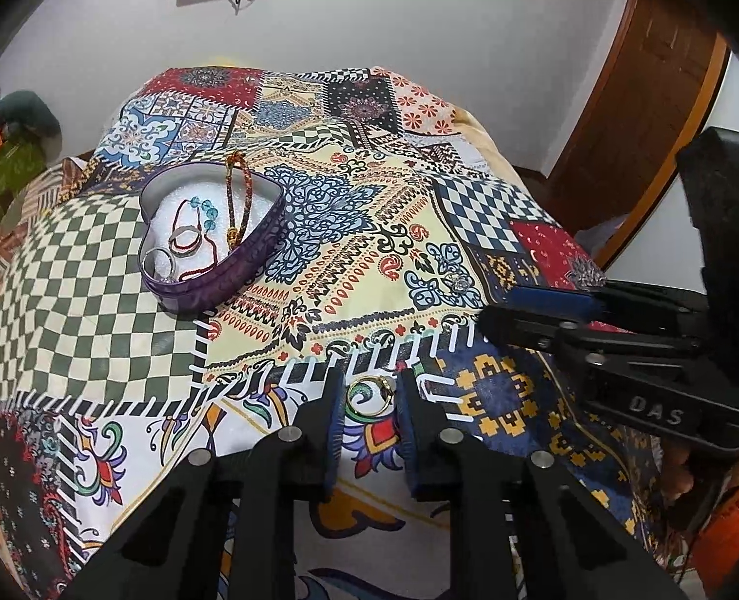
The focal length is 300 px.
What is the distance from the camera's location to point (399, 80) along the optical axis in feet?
1.807

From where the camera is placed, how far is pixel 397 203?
0.627ft

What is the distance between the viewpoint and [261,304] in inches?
6.07

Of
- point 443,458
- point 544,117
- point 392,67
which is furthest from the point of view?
point 544,117

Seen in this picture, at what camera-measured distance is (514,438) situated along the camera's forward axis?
0.351 ft

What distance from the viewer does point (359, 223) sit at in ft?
0.590

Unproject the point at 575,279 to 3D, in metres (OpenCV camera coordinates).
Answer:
(0.203, -0.021, 0.245)

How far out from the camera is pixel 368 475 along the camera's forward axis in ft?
0.299

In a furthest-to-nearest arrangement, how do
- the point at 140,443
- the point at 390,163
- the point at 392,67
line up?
1. the point at 392,67
2. the point at 390,163
3. the point at 140,443

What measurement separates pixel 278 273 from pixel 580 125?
218.7 cm

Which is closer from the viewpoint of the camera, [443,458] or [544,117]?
[443,458]

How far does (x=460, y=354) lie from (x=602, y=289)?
4.03 inches

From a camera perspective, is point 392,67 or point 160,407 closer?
point 160,407

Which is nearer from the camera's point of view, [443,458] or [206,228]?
[443,458]

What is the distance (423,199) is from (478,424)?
0.159m

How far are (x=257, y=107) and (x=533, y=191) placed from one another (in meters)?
1.918

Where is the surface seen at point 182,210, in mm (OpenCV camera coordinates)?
(-122, -59, 162)

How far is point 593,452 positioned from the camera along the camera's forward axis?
0.098m

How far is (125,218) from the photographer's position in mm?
163

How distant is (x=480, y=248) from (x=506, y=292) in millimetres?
42

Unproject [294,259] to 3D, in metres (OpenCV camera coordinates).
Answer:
(-0.045, -0.025, 0.177)

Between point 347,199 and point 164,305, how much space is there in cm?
14.5

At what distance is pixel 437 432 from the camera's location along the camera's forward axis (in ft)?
0.269
